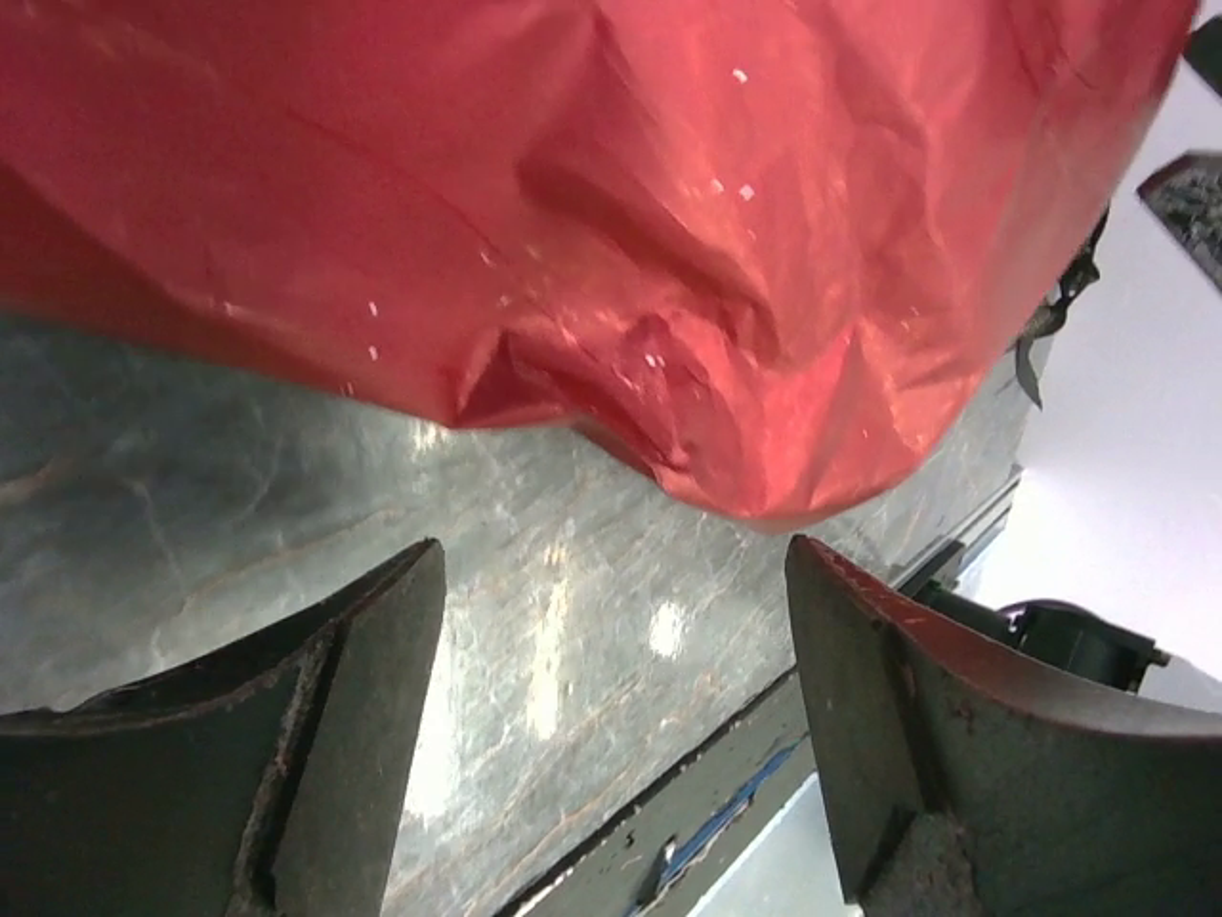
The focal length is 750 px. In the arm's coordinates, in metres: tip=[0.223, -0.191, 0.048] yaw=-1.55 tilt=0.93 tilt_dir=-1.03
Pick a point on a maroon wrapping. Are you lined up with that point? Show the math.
Maroon wrapping: pixel (736, 237)
Spot straight below the gripper: (472, 487)
Error right in the picture ≈ 0.024 m
Error up in the picture ≈ 0.060 m
Picture right, in the arm's axes = (cos(yaw), sin(yaw)) = (cos(-1.55), sin(-1.55)) = (0.021, -1.000)
Picture up, in the arm's axes = (-sin(yaw), cos(yaw)) = (1.000, 0.021)
Move = error right × picture right + error up × picture up = 0.024 × (0.021, -1.000) + 0.060 × (1.000, 0.021) = (0.061, -0.023) m
Goal = tip + move = (0.223, -0.191) + (0.061, -0.023) = (0.284, -0.214) m
Length of the move = √(0.061² + (-0.023)²) = 0.065 m
Lined up (within 0.02 m)? 0.065 ≥ 0.02, so no
